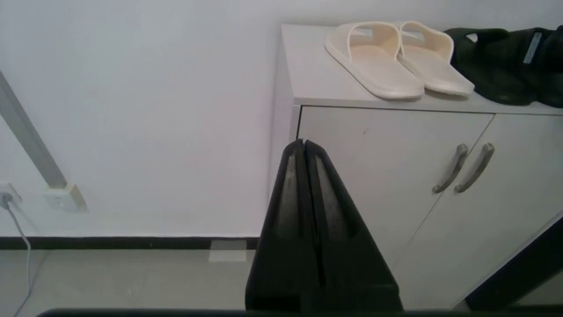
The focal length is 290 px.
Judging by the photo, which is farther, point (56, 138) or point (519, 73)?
point (56, 138)

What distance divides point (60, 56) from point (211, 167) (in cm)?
39.4

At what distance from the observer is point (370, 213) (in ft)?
1.59

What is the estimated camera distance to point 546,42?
40.6cm

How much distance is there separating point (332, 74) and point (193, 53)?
1.108 ft

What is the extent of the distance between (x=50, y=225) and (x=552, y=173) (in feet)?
4.04

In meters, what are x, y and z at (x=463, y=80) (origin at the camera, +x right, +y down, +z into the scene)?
(0.230, -0.101, 0.355)

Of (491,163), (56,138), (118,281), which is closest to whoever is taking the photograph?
(491,163)

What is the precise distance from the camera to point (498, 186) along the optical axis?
1.500ft

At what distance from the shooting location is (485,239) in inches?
22.03

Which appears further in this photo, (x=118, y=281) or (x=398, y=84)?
(x=118, y=281)

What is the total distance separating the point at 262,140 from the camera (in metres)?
0.72

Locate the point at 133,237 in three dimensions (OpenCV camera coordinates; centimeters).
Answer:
(-47.4, 24.6, 92.7)

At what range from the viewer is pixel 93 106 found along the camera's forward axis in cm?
63.5

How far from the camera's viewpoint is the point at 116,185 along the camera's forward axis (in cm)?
78.6

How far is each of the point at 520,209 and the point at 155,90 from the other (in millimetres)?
746

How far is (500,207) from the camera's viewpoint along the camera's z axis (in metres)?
0.49

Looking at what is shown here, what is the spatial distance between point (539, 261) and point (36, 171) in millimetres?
1293

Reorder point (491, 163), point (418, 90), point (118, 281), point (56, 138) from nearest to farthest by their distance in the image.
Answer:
1. point (418, 90)
2. point (491, 163)
3. point (56, 138)
4. point (118, 281)

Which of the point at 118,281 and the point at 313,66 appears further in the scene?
the point at 118,281

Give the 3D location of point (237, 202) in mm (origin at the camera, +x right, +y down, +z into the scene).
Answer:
(-124, 124, 861)

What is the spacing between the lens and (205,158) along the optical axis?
2.439ft

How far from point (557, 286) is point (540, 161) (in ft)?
1.81
